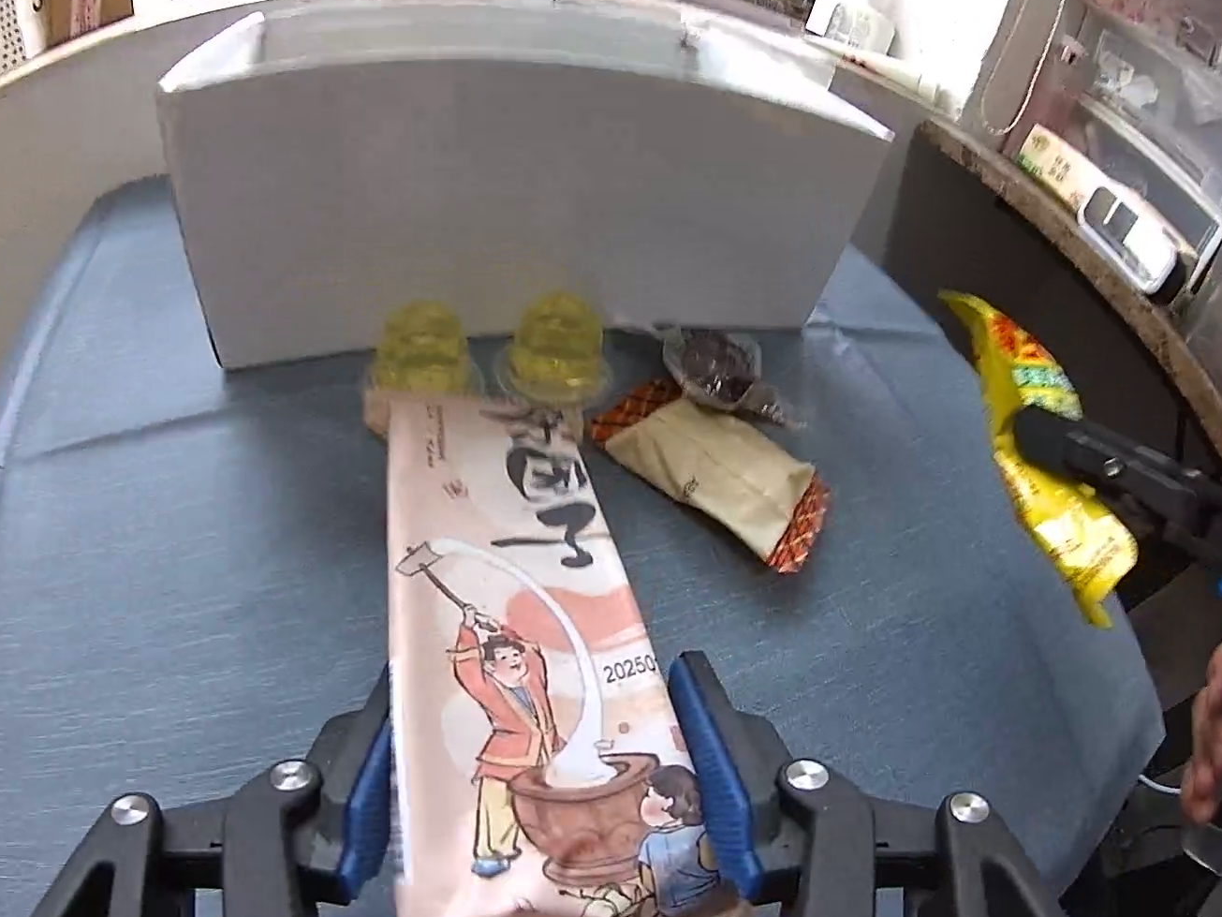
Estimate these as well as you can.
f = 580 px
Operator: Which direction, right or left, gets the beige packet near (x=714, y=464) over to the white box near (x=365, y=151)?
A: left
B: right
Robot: A
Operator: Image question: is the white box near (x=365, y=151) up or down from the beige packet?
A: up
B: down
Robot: A
